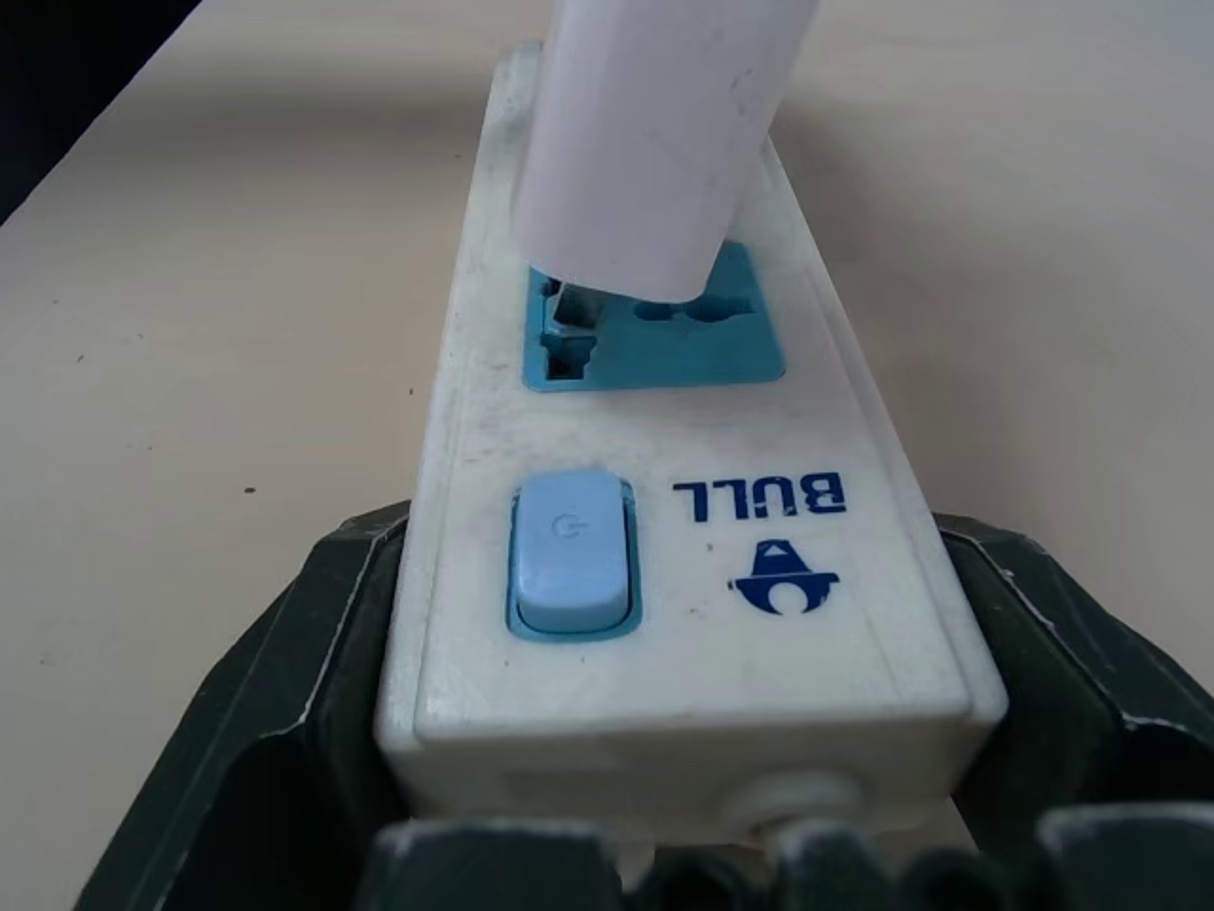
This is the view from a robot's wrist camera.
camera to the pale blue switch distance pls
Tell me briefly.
3in or so.
